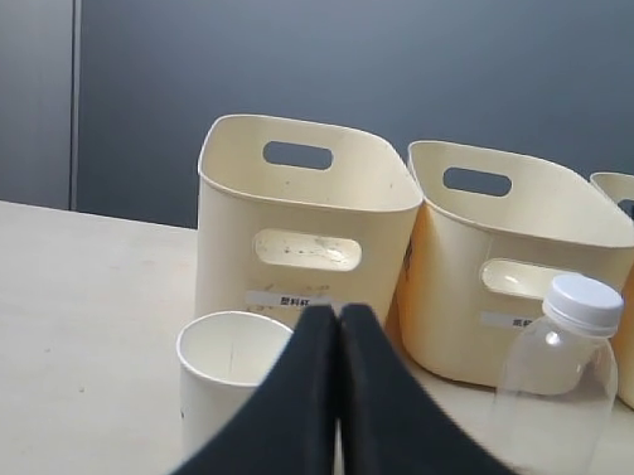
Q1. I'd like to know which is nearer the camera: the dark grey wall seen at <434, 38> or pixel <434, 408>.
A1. pixel <434, 408>

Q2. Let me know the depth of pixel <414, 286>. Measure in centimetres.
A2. 49.7 centimetres

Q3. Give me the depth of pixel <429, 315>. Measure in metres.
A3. 0.480 metres

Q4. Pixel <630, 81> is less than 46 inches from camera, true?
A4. yes

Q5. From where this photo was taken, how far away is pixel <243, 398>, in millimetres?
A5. 327 millimetres

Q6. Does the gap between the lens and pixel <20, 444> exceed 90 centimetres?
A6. no

